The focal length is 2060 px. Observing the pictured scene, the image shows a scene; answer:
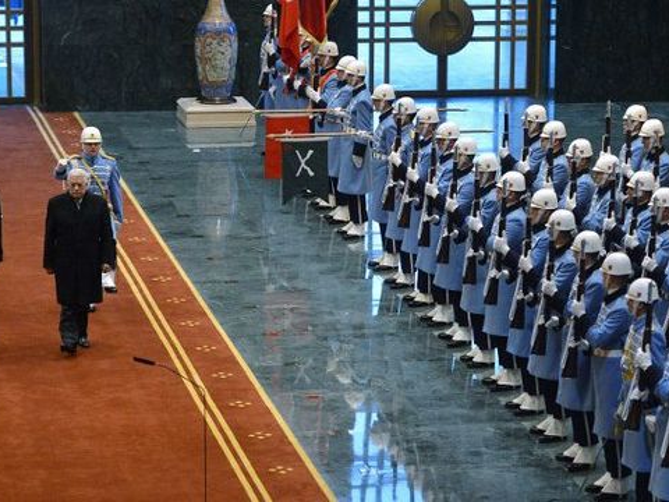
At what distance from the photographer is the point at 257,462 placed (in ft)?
47.4

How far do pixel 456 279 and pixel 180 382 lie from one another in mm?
2606

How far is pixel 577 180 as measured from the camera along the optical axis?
1745 cm

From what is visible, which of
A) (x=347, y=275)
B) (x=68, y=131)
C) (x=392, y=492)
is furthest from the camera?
(x=68, y=131)

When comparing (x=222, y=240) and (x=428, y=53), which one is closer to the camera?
(x=222, y=240)

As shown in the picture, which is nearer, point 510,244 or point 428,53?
point 510,244

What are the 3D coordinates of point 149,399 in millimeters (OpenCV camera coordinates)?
(-1416, 1139, 15837)

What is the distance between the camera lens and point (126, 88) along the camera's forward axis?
29.9 meters

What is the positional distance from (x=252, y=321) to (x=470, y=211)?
91.8 inches

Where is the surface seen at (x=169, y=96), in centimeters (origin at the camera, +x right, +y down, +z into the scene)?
(-239, -223, 2986)

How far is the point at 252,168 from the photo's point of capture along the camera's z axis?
25.1 metres

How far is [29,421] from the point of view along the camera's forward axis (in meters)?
15.3

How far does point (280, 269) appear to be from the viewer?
20.0m

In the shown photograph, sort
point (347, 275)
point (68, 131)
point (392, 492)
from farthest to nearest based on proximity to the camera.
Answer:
1. point (68, 131)
2. point (347, 275)
3. point (392, 492)

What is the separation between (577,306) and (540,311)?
721 mm

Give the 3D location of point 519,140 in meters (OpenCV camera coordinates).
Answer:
(2.46, -1.47, 27.33)

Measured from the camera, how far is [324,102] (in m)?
22.5

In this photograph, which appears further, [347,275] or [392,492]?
[347,275]

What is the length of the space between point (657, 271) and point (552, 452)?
1.57 m

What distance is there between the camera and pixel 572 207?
17153 millimetres

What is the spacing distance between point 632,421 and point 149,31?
17.9m

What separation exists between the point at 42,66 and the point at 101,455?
52.3ft

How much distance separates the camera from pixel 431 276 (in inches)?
722
